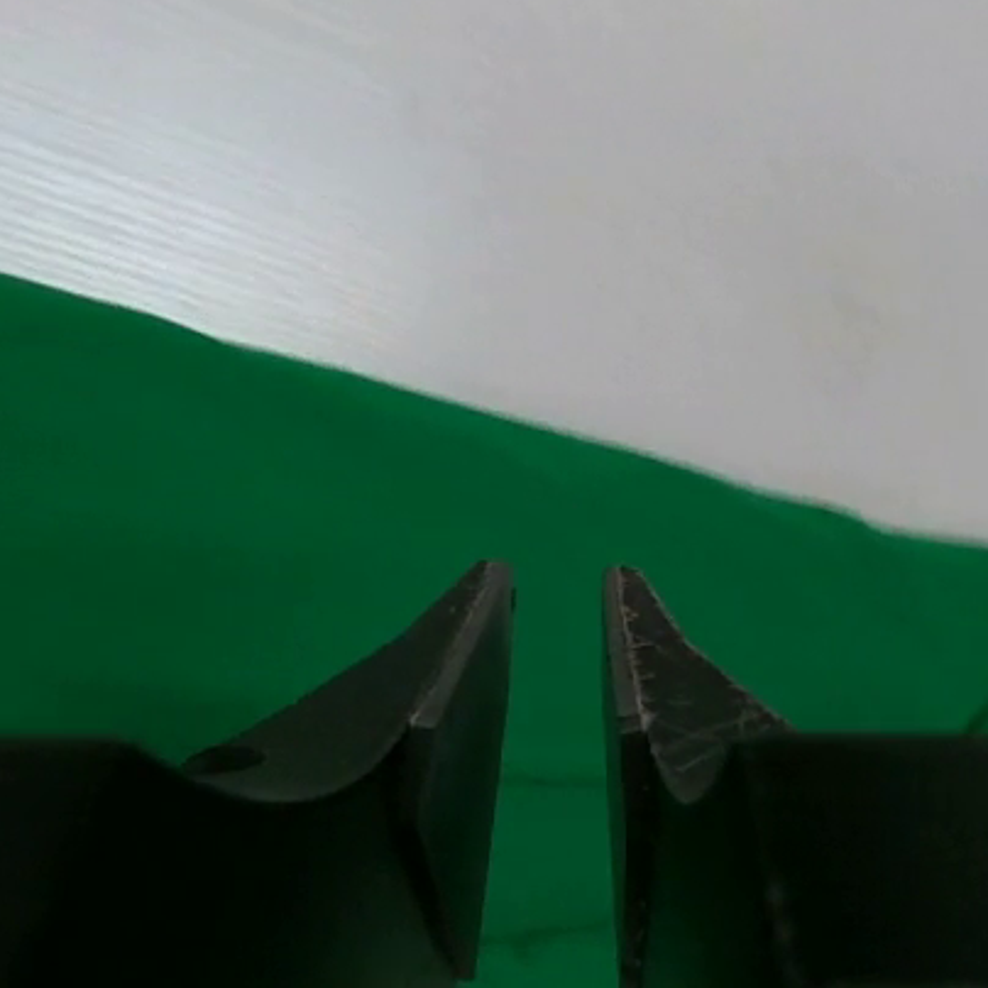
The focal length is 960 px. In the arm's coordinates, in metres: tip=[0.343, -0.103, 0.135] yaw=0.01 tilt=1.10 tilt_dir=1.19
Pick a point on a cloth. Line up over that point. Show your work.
Cloth: at (108, 519)
Where the gripper would land: (288, 576)
Gap right in the image ≈ -0.043 m
Gap up in the image ≈ 0.013 m
Image right, in the arm's axes = (cos(yaw), sin(yaw)) = (cos(0.01), sin(0.01)) = (1.000, 0.010)
Image up, in the arm's axes = (-sin(yaw), cos(yaw)) = (-0.010, 1.000)
Move = gap right × image right + gap up × image up = -0.043 × (1.000, 0.010) + 0.013 × (-0.010, 1.000) = (-0.043, 0.013) m
Target = tip + move = (0.343, -0.103) + (-0.043, 0.013) = (0.300, -0.090) m
Distance to move = √((-0.043)² + 0.013²) = 0.045 m
Lined up already (within 0.02 m)? 0.045 ≥ 0.02, so no
